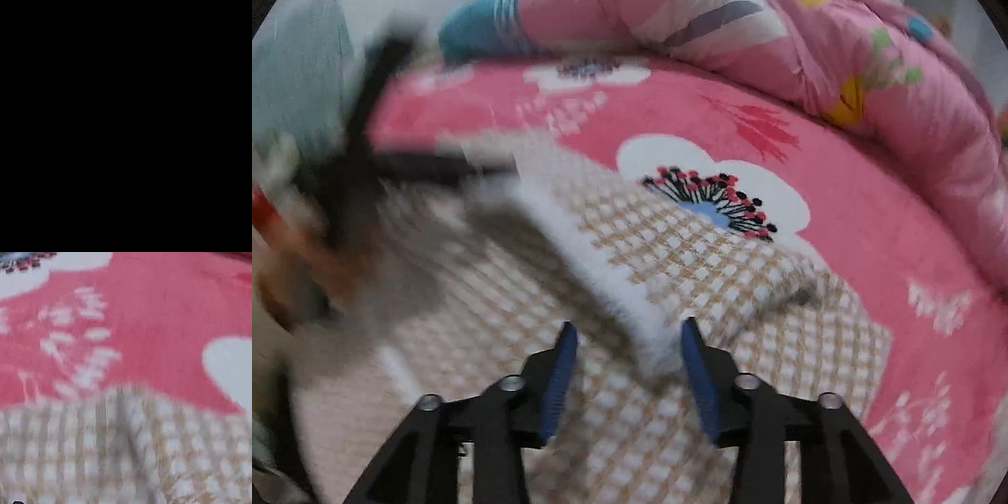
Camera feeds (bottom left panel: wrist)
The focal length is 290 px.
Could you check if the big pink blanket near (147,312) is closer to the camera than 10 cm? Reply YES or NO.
NO

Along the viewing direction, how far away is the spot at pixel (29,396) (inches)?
7.3 in

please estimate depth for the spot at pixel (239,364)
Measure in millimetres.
230 mm

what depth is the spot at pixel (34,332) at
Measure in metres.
0.233 m

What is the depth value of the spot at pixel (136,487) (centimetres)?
12.3 cm

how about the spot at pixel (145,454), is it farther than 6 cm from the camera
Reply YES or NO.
YES

